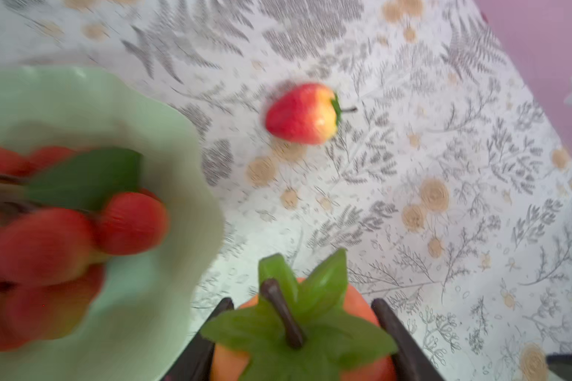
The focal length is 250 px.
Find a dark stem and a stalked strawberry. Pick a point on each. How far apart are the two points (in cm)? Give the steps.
Dark stem: at (271, 292), depth ≈ 6.7 cm
Stalked strawberry: at (303, 116), depth ≈ 23.1 cm
Difference in the image plane ≈ 7.6 cm
Depth difference = 23.1 − 6.7 = 16.4 cm
Total distance = √(difference in the image plane² + depth difference²) = √(7.6² + 16.4²) = 18.1 cm
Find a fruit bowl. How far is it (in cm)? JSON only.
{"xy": [26, 108], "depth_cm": 18.3}
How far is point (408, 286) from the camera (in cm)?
26.1
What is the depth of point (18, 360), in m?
0.174
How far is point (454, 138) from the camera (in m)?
0.319
